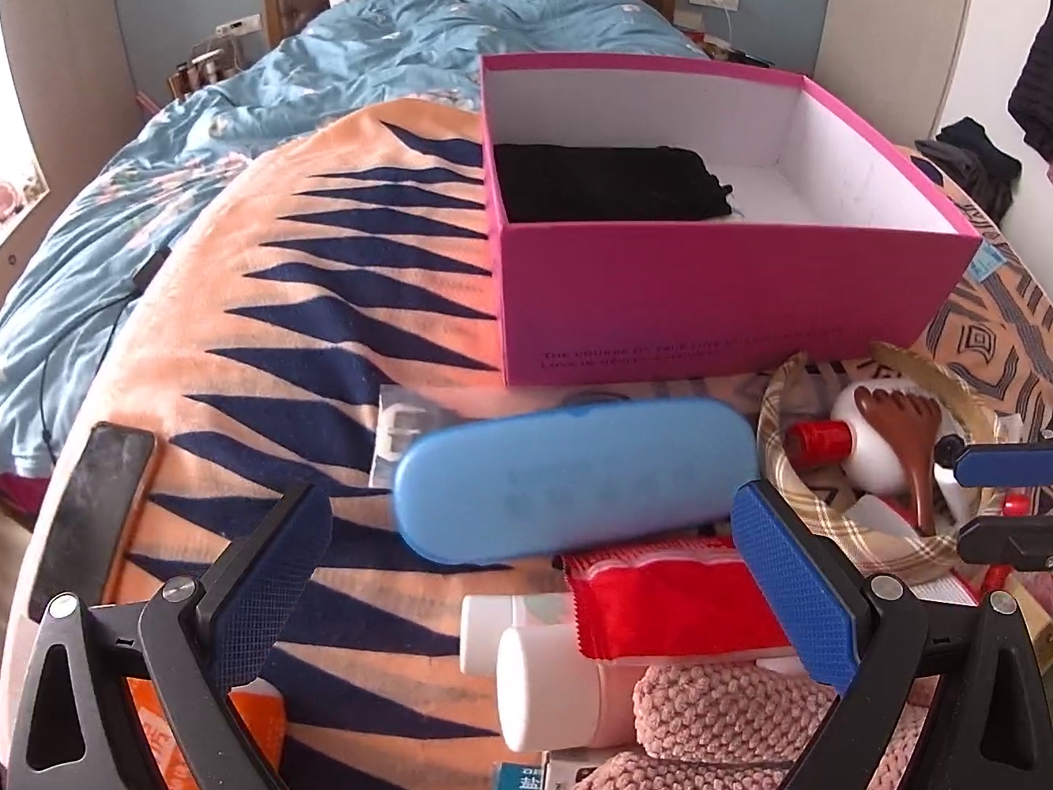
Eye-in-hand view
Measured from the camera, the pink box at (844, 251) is 19.3 centimeters away.
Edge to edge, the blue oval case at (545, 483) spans 5.5 centimeters.
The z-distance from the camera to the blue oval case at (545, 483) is 17.5 centimeters.
